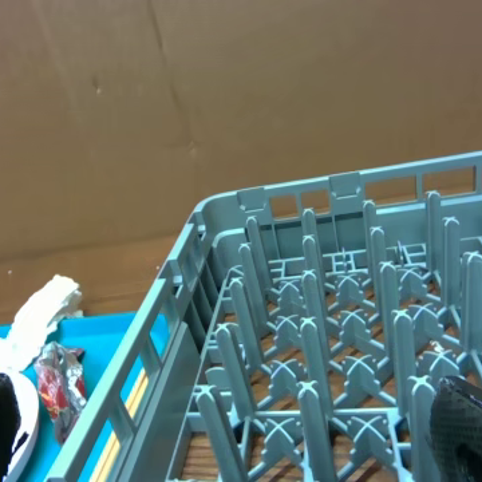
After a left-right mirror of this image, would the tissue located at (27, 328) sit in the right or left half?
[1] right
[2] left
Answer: 1
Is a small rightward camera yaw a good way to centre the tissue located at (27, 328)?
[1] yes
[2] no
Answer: 2
